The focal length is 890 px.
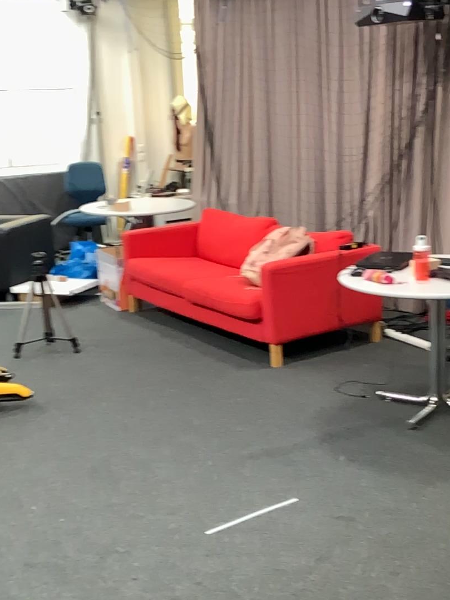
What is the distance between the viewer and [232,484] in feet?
12.4

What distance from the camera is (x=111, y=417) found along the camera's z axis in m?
4.67

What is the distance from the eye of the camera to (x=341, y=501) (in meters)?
3.56

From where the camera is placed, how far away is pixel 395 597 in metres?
2.85

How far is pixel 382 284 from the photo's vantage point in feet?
13.9

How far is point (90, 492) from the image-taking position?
377 centimetres

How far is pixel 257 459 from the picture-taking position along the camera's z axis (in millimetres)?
4038

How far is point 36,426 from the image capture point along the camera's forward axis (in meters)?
4.61

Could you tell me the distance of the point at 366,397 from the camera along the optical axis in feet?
15.6
